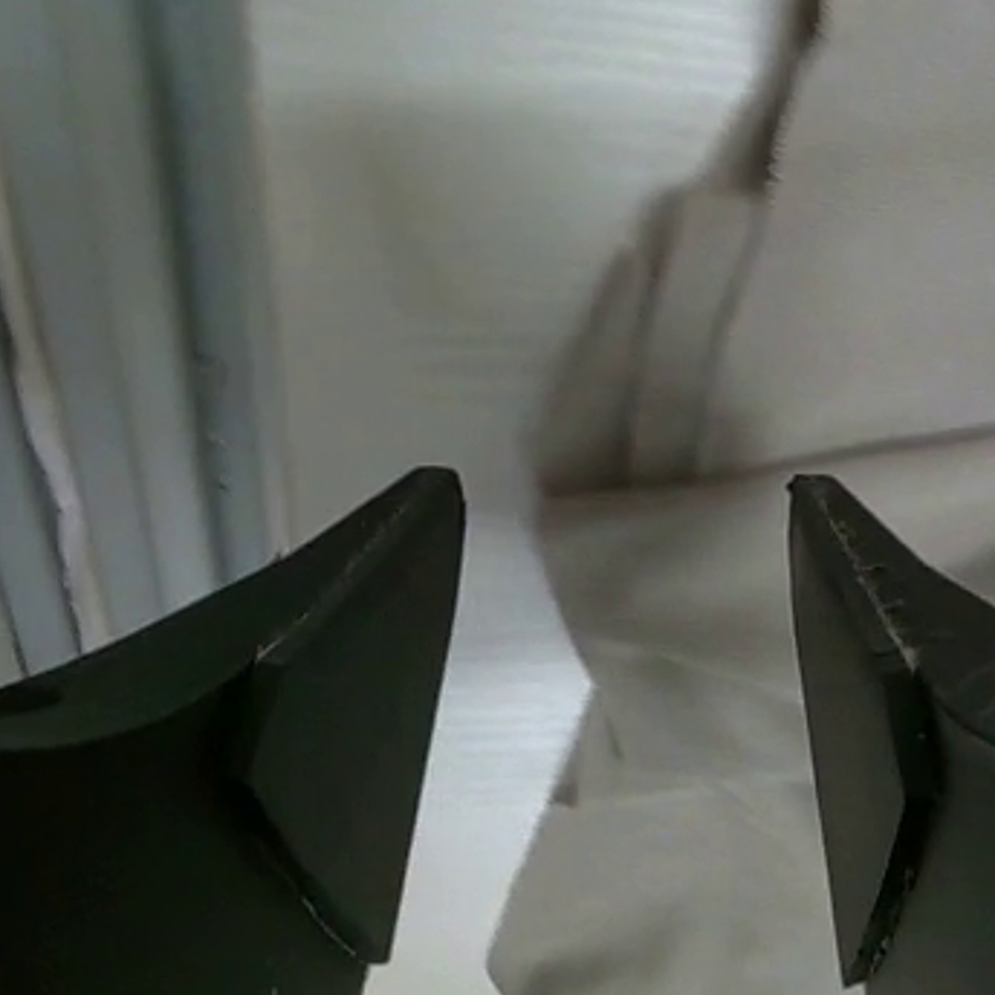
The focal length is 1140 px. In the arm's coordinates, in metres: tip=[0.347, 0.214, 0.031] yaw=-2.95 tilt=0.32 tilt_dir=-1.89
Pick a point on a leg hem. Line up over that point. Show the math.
Leg hem: at (684, 331)
Going straight down, the gripper lands at: (601, 401)
Gap right in the image ≈ 0.012 m
Gap up in the image ≈ 0.012 m
Image right, in the arm's axes = (cos(yaw), sin(yaw)) = (cos(-2.95), sin(-2.95)) = (-0.982, -0.190)
Image up, in the arm's axes = (-sin(yaw), cos(yaw)) = (0.190, -0.982)
Move = gap right * image right + gap up * image up = 0.012 * (-0.982, -0.190) + 0.012 * (0.190, -0.982) = (-0.010, -0.014) m
Target = tip + move = (0.347, 0.214) + (-0.010, -0.014) = (0.337, 0.200) m
Distance to move = sqrt((-0.010)^2 + (-0.014)^2) = 0.017 m
Lined up already (within 0.02 m)? 0.017 < 0.02, so yes
